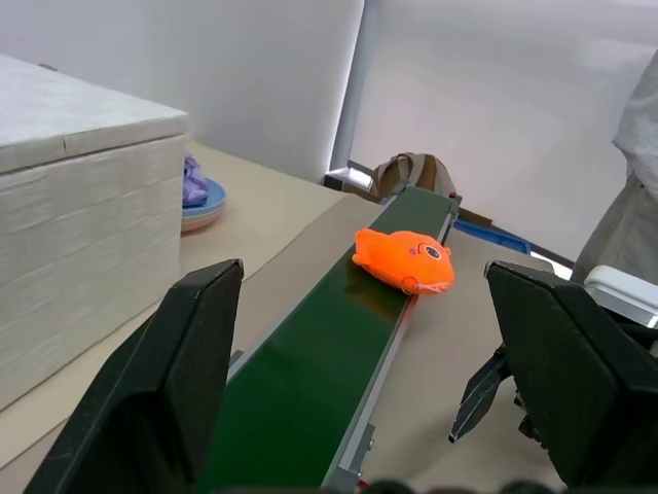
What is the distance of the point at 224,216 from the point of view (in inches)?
23.36

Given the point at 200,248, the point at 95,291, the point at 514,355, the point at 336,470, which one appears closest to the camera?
the point at 514,355

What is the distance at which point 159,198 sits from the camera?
13.85 inches

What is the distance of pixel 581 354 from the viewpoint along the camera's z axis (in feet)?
0.22

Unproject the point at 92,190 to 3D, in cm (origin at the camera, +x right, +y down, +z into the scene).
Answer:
(-16.6, -4.1, 28.2)

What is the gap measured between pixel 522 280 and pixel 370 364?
0.21m

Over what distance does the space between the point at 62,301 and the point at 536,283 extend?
310 millimetres

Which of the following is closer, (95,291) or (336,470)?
(336,470)

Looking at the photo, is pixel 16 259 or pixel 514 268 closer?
pixel 514 268

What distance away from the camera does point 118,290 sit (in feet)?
1.11

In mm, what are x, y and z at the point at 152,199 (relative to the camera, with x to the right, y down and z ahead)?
(-150, -43, 344)

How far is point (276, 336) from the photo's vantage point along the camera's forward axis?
0.30m

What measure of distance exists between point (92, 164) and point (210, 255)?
22.6 cm

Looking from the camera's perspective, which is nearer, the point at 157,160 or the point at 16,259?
the point at 16,259

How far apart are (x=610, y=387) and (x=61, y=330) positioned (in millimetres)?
335

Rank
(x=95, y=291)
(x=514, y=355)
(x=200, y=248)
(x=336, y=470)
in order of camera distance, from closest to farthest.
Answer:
(x=514, y=355) → (x=336, y=470) → (x=95, y=291) → (x=200, y=248)

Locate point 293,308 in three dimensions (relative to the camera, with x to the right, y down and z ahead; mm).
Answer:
(-29, 48, 330)

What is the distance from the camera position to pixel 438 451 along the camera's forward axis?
32.1cm

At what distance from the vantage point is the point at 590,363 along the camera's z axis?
65mm

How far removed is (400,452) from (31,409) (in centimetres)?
26.8

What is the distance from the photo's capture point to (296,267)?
512 millimetres

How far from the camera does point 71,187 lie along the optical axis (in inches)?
10.47

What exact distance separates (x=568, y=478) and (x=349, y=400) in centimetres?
19.6
